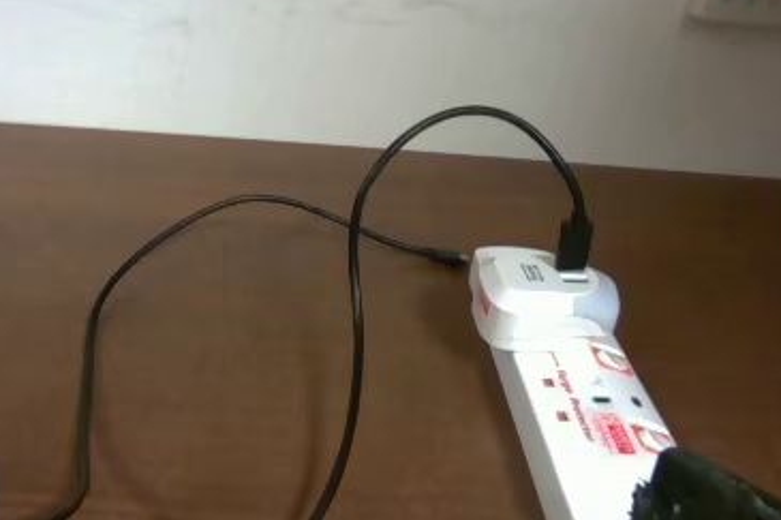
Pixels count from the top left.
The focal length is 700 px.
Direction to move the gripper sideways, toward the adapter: right.
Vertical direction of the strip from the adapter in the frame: down
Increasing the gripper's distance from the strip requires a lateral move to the left.
